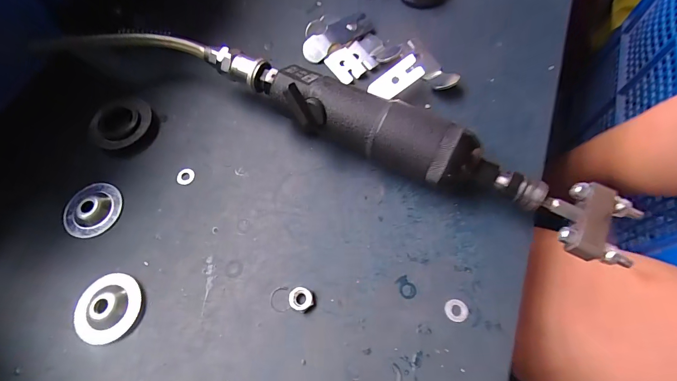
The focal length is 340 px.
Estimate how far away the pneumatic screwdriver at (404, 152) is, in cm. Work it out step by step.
Opposite edges: (222, 49), (607, 228)
Actual size parallel to the image plane ≈ 27.3 cm
Size in the image = √((607 - 222)² + (228 - 49)²) = 425 px
Depth = focal length × actual size / size in the image = 340 × 27.3 / 425 = 21.8 cm
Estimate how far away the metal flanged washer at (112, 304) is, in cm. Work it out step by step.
Opposite edges: (107, 274), (107, 344)
Actual size parallel to the image plane ≈ 4.2 cm
Size in the image = 344 - 274 = 70 px
Depth = focal length × actual size / size in the image = 340 × 4.2 / 70 = 20.4 cm
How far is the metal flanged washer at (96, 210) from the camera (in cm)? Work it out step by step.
Opposite edges: (63, 210), (121, 210)
Actual size parallel to the image plane ≈ 4.0 cm
Size in the image = 121 - 63 = 58 px
Depth = focal length × actual size / size in the image = 340 × 4.0 / 58 = 23.4 cm
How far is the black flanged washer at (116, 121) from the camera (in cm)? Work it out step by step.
Opposite edges: (89, 124), (151, 124)
Actual size parallel to the image plane ≈ 4.6 cm
Size in the image = 151 - 89 = 62 px
Depth = focal length × actual size / size in the image = 340 × 4.6 / 62 = 25.2 cm
